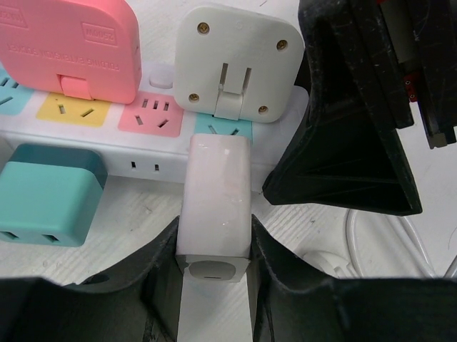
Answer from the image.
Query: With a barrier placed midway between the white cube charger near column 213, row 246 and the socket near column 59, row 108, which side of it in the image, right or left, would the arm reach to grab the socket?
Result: Left.
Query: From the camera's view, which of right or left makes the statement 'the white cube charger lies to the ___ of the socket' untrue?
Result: Left.
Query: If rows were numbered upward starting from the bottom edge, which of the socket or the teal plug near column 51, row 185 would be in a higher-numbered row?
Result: The socket.
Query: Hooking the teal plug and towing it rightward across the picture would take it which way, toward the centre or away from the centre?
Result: Toward the centre.
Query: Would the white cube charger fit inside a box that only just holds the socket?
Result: No.
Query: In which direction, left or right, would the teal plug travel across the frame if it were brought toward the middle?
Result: Right.
